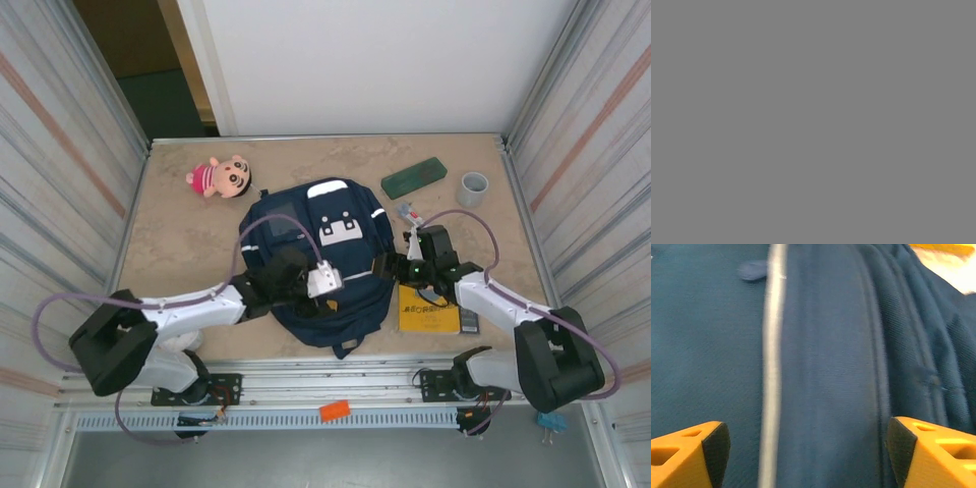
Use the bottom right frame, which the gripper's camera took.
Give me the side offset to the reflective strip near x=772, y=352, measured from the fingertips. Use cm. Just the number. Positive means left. +1.9
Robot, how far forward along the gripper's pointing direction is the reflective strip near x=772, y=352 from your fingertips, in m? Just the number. 0.039
